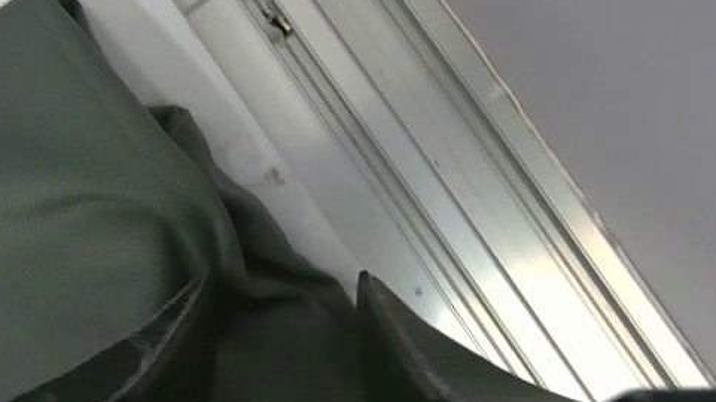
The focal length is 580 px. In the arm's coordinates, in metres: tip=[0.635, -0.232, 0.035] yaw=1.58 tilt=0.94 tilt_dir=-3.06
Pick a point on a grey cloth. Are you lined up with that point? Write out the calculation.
Grey cloth: at (17, 216)
Where the gripper would land if it went straight down: (286, 290)
Offset right in the image ≈ -0.069 m
Offset up in the image ≈ 0.020 m
Image right, in the arm's axes = (cos(yaw), sin(yaw)) = (cos(1.58), sin(1.58)) = (-0.009, 1.000)
Image up, in the arm's axes = (-sin(yaw), cos(yaw)) = (-1.000, -0.009)
Move = offset right × image right + offset up × image up = -0.069 × (-0.009, 1.000) + 0.020 × (-1.000, -0.009) = (-0.019, -0.069) m
Goal = tip + move = (0.635, -0.232) + (-0.019, -0.069) = (0.616, -0.301) m
Length of the move = √((-0.019)² + (-0.069)²) = 0.072 m
Lined up (within 0.02 m)? 0.072 ≥ 0.02, so no
